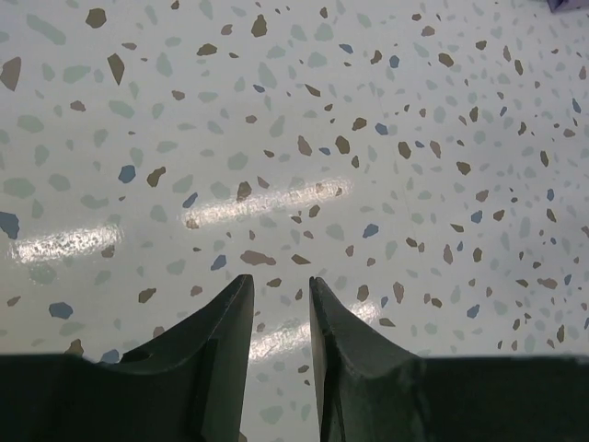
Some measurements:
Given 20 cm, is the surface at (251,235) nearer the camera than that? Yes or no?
no
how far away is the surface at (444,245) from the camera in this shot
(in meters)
0.377 m
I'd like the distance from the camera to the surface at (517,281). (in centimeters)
40.2 cm
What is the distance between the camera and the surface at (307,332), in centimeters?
32.0 cm
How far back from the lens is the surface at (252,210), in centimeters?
31.8 cm
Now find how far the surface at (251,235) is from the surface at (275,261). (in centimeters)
3.2 cm
